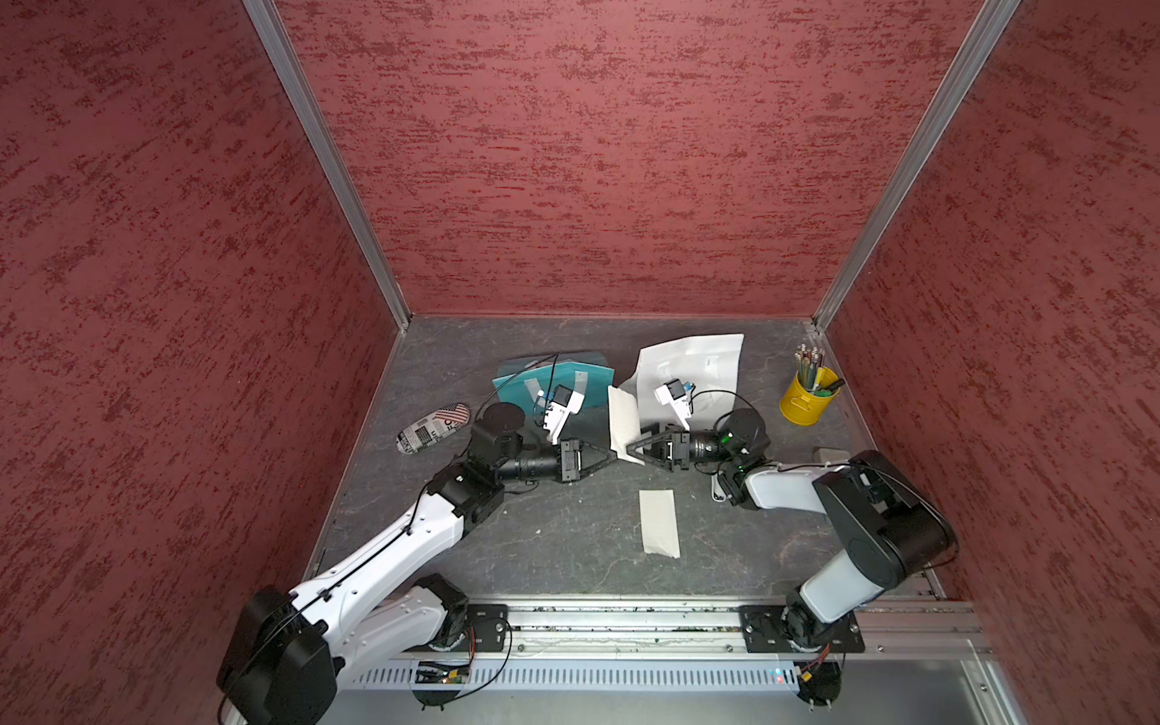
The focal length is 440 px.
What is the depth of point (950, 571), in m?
0.83
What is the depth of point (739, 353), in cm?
89.9
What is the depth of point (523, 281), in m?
1.17
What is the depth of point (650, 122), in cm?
85.2
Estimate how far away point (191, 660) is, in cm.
61.3
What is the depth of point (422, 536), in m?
0.51
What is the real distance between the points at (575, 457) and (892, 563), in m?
0.40
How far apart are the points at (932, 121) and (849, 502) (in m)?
0.79
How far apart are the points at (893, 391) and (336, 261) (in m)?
1.27
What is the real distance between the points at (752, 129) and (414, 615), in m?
1.01
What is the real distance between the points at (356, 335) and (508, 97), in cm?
62.7
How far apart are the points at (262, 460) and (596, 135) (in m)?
0.85
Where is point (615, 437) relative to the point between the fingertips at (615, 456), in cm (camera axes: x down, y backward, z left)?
-2.6, -2.4, -0.2
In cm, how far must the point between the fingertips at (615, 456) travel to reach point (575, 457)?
7.5
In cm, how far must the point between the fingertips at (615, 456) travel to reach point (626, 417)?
9.5
